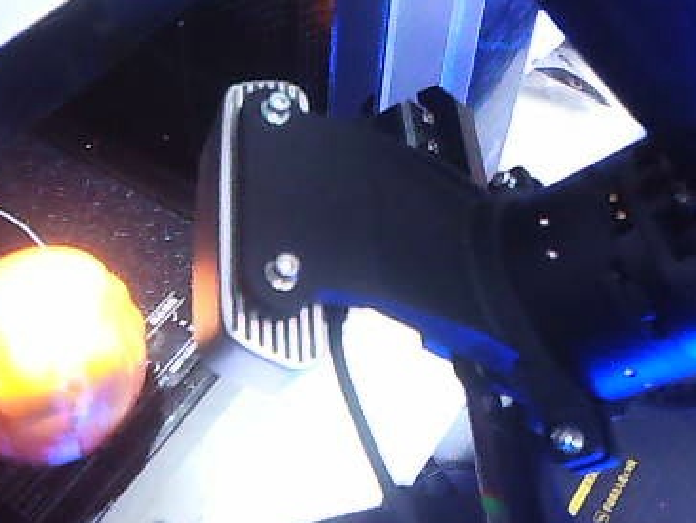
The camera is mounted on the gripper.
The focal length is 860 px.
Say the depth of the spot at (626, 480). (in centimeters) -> about 65.2 centimeters
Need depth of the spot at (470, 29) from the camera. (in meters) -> about 0.346 meters
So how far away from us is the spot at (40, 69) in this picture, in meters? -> about 0.182 meters
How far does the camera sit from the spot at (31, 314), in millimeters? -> about 290 millimeters
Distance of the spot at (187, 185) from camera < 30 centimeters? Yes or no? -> no
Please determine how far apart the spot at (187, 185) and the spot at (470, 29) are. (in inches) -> about 6.5 inches
